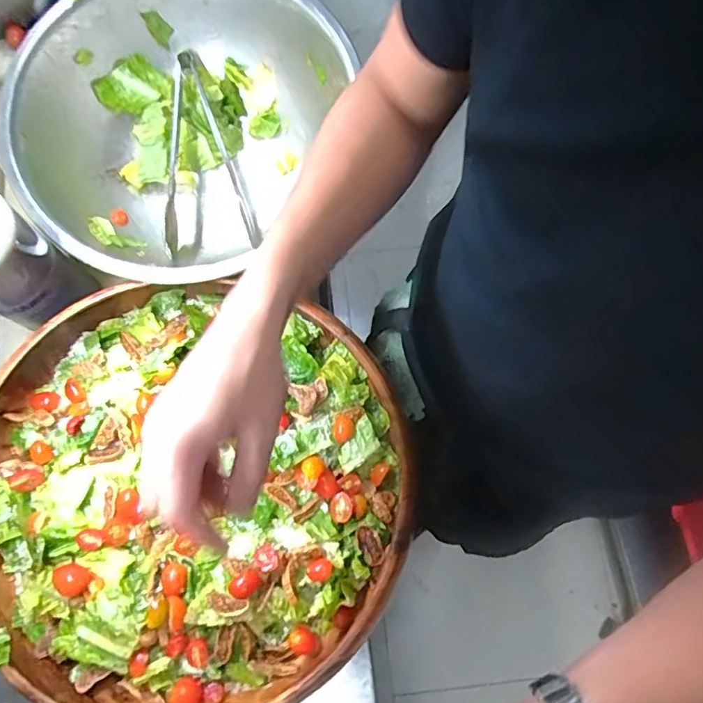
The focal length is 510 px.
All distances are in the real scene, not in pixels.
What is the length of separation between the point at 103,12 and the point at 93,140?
12.2 cm

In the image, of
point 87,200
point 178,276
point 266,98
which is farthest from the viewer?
point 266,98

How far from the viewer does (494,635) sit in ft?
4.36

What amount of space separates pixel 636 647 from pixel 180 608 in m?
0.34

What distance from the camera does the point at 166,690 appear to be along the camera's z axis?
0.43 m

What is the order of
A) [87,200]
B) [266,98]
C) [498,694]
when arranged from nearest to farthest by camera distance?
1. [87,200]
2. [266,98]
3. [498,694]

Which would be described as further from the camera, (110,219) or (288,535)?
(110,219)

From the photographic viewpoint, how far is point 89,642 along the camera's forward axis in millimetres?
412

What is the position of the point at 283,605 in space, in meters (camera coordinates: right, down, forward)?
(-0.059, 0.220, 0.435)

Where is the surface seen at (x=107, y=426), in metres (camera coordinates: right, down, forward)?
(-0.222, 0.068, 0.453)

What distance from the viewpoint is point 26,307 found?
1.412ft

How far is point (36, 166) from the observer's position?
0.49 metres

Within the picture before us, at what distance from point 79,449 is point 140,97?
384 millimetres

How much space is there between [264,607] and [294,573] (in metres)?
0.04

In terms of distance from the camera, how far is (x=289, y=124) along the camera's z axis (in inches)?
22.72

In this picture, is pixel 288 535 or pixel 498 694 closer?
pixel 288 535

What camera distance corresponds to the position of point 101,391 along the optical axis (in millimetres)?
461

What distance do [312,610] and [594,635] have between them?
1.20 meters

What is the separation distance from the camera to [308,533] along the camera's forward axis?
0.44m

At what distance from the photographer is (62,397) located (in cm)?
47.3

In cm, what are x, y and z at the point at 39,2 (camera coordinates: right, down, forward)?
(-39.7, -44.3, 63.7)

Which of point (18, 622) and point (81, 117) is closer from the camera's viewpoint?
point (18, 622)

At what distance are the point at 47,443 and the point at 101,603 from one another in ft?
0.50
